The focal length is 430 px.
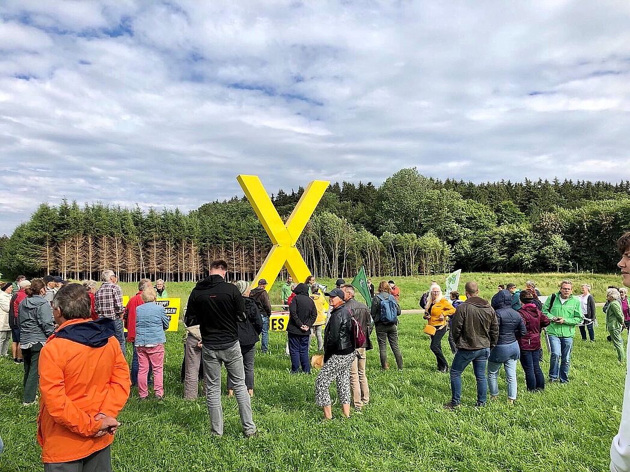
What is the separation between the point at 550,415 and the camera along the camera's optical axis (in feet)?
19.9

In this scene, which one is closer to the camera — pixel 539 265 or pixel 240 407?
pixel 240 407

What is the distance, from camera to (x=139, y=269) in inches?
1825

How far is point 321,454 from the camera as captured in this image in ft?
16.2

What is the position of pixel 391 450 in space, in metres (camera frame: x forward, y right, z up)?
(5.07, 0.90, -2.54)

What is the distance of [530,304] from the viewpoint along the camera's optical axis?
7301mm

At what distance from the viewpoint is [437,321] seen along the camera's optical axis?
8.91m

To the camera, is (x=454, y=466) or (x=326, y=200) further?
(x=326, y=200)

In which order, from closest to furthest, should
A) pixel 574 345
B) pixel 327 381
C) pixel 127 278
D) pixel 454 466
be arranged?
1. pixel 454 466
2. pixel 327 381
3. pixel 574 345
4. pixel 127 278

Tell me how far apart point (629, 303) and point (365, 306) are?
10.9 meters

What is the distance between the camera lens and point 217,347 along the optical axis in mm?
5332

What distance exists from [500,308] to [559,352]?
1.97 metres

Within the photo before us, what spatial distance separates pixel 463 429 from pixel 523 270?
51742 millimetres

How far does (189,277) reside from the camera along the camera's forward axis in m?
50.4

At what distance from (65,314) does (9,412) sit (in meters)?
4.63

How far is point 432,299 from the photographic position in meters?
9.23

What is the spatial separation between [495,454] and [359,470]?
1.61 meters

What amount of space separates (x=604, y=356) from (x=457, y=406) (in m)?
6.35

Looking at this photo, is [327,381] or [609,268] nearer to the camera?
[327,381]

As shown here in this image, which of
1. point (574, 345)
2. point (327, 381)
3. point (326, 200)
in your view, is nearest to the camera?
point (327, 381)

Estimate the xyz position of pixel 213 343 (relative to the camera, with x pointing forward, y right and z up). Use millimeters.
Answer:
(5320, -1263, -1330)

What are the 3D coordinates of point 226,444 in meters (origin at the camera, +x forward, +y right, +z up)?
(5.10, -1.05, -2.48)

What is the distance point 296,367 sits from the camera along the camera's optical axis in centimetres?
870
